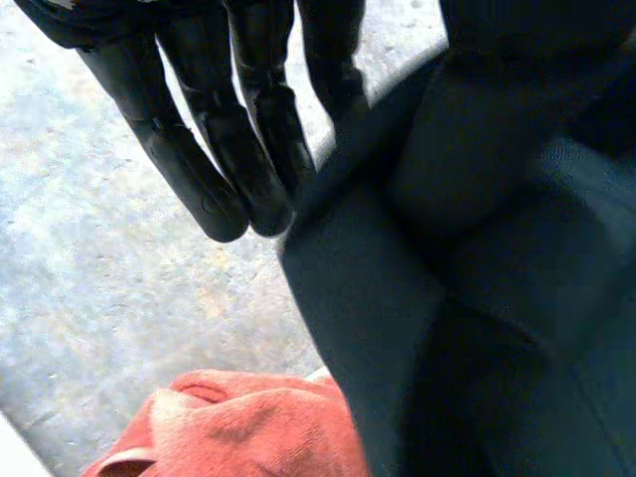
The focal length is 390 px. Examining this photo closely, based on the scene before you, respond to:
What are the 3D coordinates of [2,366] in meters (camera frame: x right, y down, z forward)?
(-0.368, 0.145, 0.449)

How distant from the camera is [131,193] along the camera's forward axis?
1.522 ft

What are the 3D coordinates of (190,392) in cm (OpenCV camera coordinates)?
(-11.2, 13.1, 33.8)

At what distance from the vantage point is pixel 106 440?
481mm

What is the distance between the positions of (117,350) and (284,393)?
0.917 feet

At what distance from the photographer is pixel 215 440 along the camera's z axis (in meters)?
0.289

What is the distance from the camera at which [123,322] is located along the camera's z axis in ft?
1.543

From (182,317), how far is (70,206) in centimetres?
18.4

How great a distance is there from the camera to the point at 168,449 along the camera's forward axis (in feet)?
0.911

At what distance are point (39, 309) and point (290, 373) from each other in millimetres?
312

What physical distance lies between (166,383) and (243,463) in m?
0.242

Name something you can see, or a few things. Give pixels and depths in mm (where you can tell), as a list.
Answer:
- crumpled towel-like cloth (249, 428): 295 mm
- garment (477, 328)

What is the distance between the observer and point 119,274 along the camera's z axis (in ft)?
1.530

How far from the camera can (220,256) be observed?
19.13 inches

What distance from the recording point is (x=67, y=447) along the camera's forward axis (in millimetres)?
472
